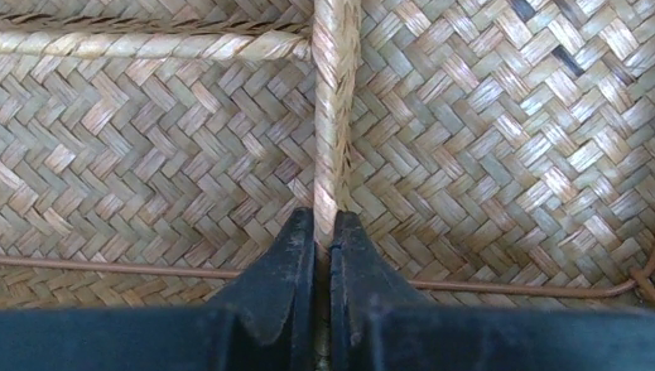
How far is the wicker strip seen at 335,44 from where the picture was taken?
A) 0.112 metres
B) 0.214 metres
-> A
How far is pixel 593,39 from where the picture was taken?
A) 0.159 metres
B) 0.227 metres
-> A
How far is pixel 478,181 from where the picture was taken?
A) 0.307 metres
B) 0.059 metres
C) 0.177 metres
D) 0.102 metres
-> C
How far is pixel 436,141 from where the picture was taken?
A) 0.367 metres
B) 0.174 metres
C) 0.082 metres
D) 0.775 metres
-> B
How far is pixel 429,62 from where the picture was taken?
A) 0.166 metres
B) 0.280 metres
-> A
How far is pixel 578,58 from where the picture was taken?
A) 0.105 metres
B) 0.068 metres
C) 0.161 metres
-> C
